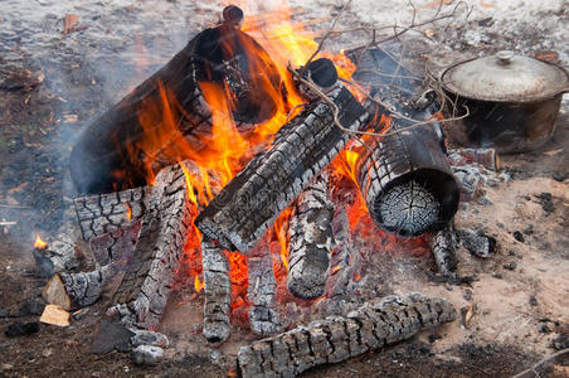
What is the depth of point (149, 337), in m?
3.08
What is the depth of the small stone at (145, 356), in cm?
285.2
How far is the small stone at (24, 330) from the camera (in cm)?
312.1
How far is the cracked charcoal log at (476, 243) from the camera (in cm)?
390.0
